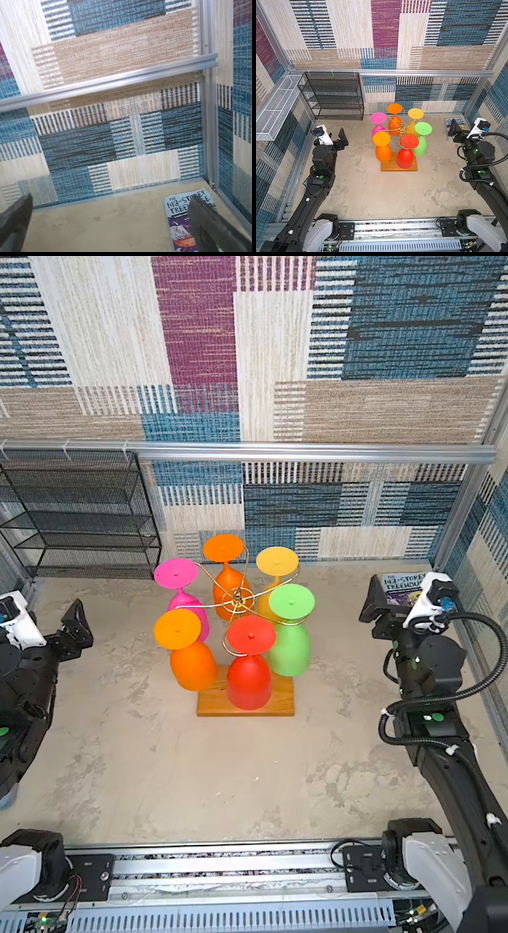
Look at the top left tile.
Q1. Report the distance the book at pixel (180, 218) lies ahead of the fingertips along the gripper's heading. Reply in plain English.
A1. Counting only the direction the gripper points, the book at pixel (180, 218) is ahead of the jaw tips by 195 millimeters.

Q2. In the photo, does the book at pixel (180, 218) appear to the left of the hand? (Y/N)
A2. N

